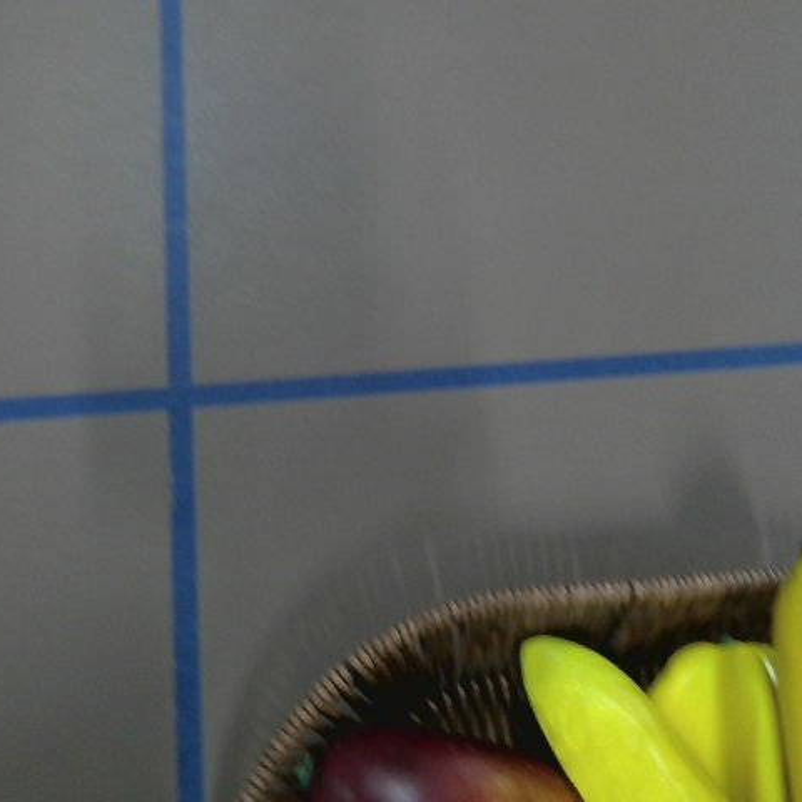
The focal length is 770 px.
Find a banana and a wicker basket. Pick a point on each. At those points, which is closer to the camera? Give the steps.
Banana: at (610, 739), depth ~ 24.3 cm
Wicker basket: at (440, 669), depth ~ 28.9 cm
Compare the depths: 24.3 < 28.9
Closer to the camera: banana
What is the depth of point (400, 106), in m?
0.357
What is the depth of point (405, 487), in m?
0.323
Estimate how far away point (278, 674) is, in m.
0.305
